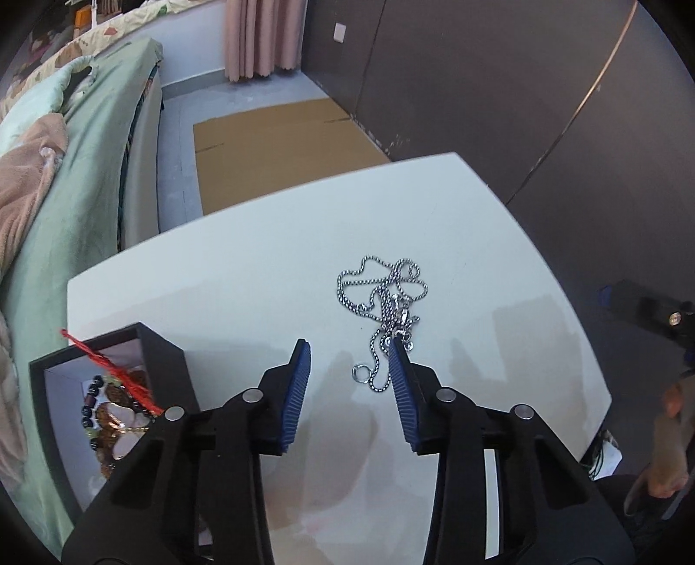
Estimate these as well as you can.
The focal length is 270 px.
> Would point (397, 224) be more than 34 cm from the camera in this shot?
No.
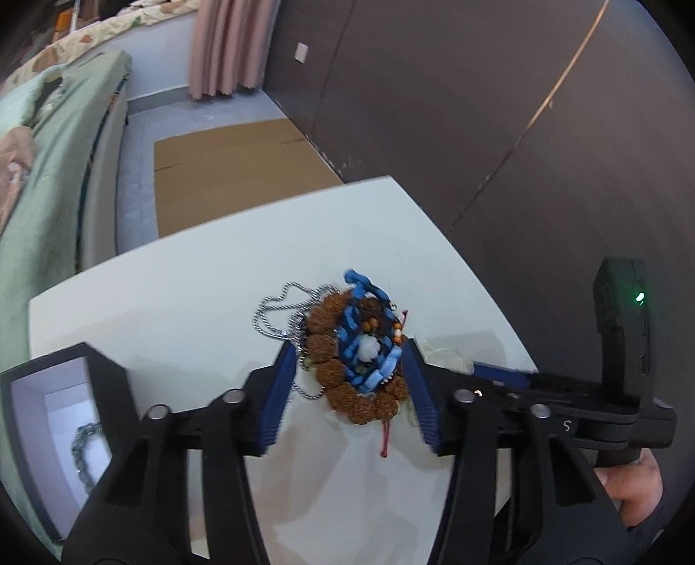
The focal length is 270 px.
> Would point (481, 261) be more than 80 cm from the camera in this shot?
No.
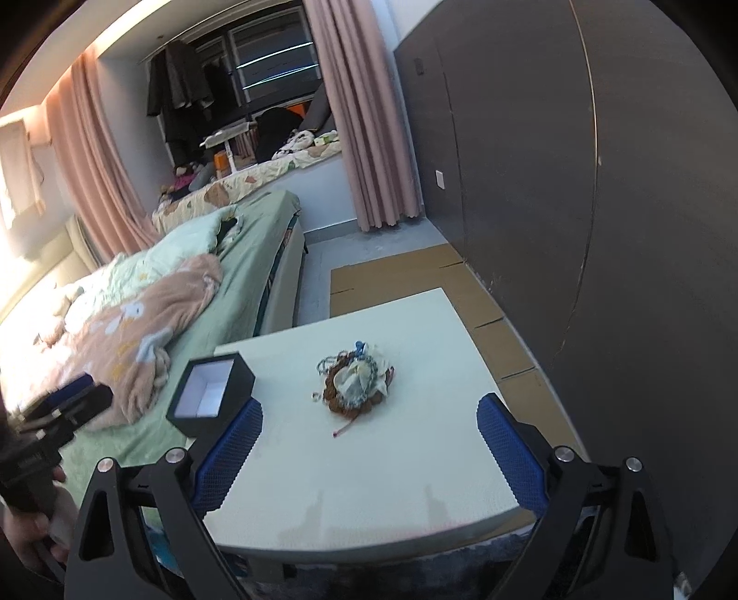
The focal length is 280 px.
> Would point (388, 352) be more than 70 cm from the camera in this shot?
No.
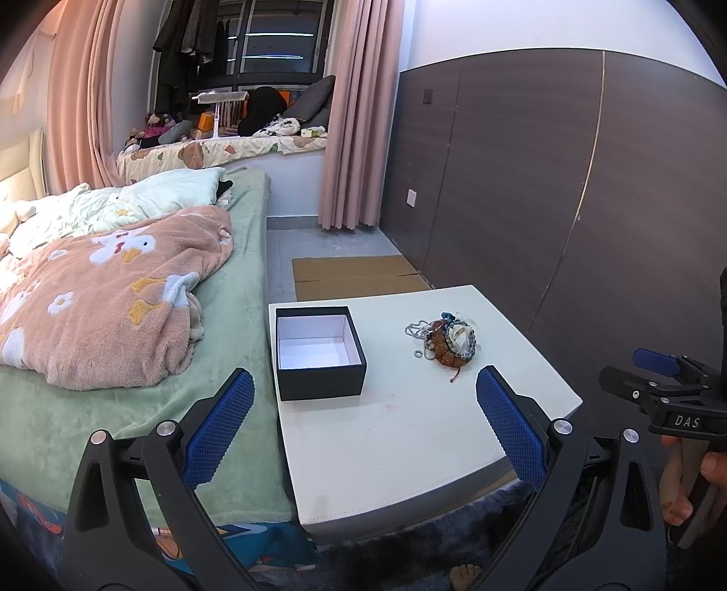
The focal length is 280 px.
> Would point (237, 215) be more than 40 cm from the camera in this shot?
Yes.
